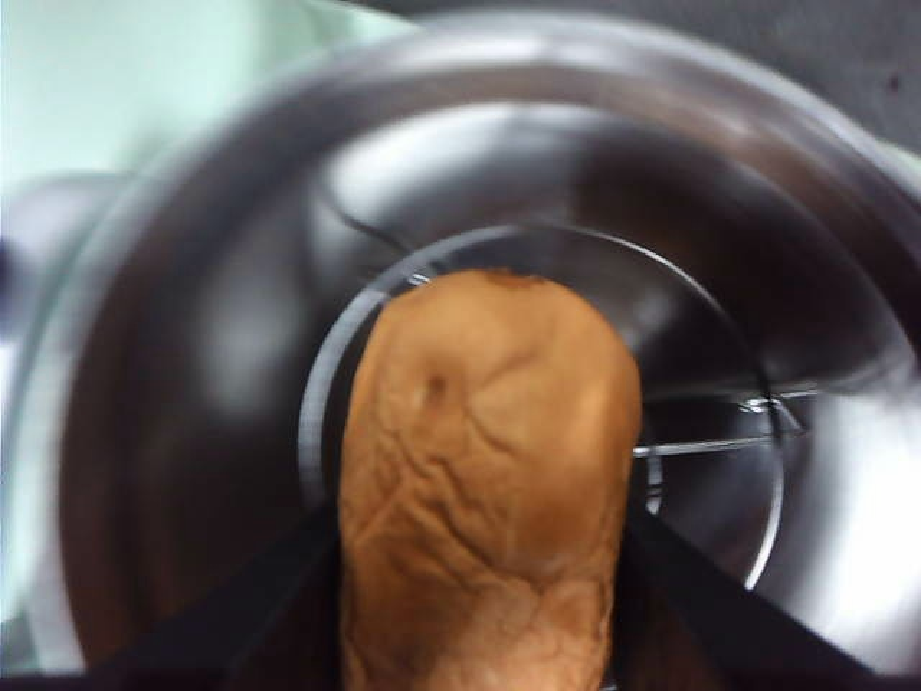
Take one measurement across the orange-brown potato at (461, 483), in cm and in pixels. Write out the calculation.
Actual size ≈ 4.3 cm
Edges: (340, 475), (627, 494)
Apparent size = √((627 − 340)² + (494 − 475)²) = 288 px
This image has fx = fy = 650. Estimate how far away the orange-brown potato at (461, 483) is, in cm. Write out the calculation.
Distance = focal length × actual size ÷ apparent size = 650 × 4.3 ÷ 288 = 9.7 cm
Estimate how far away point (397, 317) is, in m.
0.098
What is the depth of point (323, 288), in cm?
15.1
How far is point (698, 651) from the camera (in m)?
0.071
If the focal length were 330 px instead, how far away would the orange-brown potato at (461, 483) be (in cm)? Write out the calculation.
Distance = focal length × actual size ÷ apparent size = 330 × 4.3 ÷ 288 = 4.9 cm
